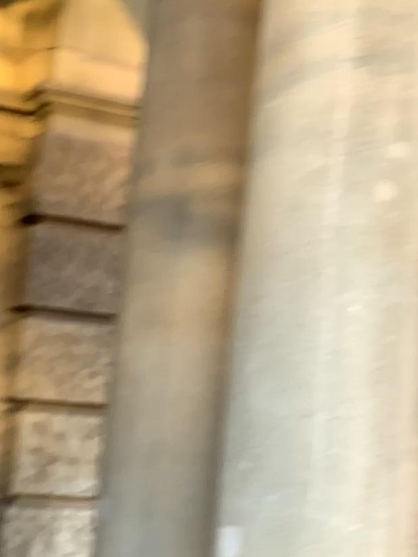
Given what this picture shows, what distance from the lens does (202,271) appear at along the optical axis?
104 inches

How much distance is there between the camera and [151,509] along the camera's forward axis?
102 inches

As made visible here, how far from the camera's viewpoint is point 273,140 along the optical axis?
216 centimetres

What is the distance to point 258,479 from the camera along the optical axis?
6.76ft

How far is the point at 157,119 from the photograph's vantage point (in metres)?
2.78

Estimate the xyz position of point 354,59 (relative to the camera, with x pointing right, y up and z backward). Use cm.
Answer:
(27, 41, -209)

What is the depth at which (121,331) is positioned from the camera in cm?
274

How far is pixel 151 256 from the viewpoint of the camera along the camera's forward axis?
8.90 ft

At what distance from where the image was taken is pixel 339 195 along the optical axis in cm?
205

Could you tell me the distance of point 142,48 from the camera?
2.86 metres
